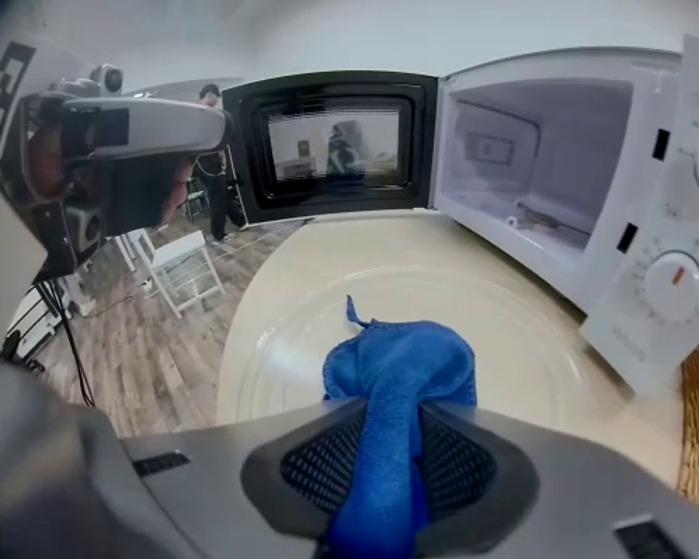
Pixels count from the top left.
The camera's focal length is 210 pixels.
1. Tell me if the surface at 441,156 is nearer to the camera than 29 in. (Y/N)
Y.
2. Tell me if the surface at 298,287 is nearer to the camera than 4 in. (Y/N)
N.
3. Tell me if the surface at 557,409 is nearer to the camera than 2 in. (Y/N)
N.
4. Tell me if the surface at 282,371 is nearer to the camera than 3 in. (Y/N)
N.
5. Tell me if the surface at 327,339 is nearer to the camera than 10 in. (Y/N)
Y.
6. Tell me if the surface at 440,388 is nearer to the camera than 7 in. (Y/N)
Y.
